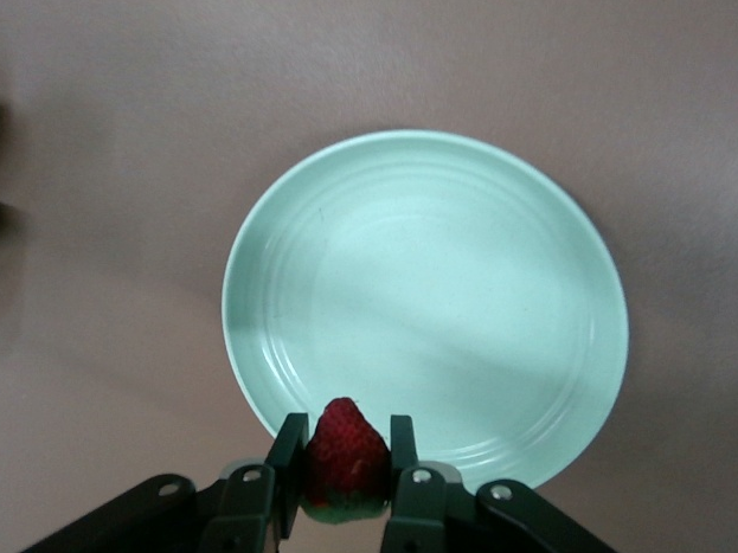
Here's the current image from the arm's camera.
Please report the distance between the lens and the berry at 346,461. 13.2 cm
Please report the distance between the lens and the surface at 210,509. 11.0 cm
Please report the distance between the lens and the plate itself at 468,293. 23.3 cm
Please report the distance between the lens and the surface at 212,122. 24.6 cm
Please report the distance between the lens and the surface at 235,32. 23.0 cm
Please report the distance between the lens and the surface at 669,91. 19.2 cm
